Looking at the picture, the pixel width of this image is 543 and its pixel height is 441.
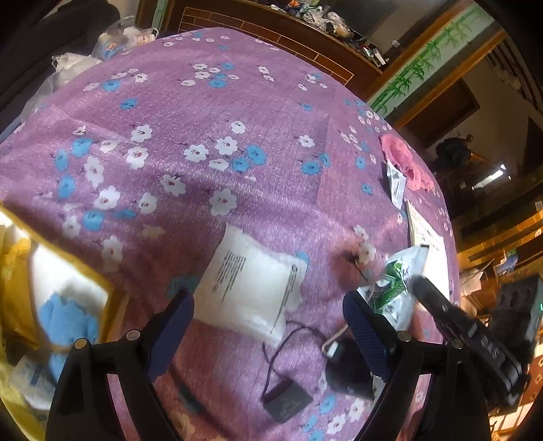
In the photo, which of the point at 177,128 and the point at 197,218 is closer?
the point at 197,218

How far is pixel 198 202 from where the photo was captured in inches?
6.19

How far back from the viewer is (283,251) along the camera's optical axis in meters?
0.178

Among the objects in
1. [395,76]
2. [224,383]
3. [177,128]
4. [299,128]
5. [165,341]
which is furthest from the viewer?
[395,76]

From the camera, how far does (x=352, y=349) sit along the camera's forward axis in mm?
141

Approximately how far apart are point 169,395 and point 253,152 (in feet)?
0.756

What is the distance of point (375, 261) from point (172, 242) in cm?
20.9

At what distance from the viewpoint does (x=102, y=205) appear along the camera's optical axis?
12.4 cm

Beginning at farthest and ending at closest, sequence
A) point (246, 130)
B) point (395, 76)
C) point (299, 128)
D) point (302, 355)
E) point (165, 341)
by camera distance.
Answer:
1. point (395, 76)
2. point (299, 128)
3. point (246, 130)
4. point (302, 355)
5. point (165, 341)

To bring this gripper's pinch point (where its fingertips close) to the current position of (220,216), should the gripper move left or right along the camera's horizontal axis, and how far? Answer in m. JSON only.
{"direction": "left", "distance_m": 0.038}

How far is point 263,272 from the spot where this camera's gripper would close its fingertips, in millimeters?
30

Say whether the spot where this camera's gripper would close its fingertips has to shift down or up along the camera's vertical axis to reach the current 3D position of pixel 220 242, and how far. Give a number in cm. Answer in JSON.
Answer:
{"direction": "up", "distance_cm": 2.9}

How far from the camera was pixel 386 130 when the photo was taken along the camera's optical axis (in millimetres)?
428

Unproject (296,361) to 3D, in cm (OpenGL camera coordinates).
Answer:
(2.3, -10.4, -14.7)

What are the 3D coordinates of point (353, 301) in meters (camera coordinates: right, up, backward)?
(0.044, -0.035, -0.098)

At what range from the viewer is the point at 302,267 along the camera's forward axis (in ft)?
0.588

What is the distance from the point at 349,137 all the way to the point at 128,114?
1.085ft

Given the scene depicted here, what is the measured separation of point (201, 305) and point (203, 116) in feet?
0.642

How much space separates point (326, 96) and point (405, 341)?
0.439 m

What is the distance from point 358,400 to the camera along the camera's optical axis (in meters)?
0.154

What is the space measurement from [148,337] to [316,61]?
1.130m

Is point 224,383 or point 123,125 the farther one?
point 123,125

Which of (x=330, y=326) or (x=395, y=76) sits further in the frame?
(x=395, y=76)

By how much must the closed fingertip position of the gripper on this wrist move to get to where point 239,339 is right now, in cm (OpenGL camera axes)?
(-2.1, -4.1, -0.7)

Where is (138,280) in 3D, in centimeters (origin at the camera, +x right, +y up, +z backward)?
(-8.9, -3.1, -12.1)

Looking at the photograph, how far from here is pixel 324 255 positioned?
19.3cm

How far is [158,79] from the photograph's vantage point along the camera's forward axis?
0.634 feet
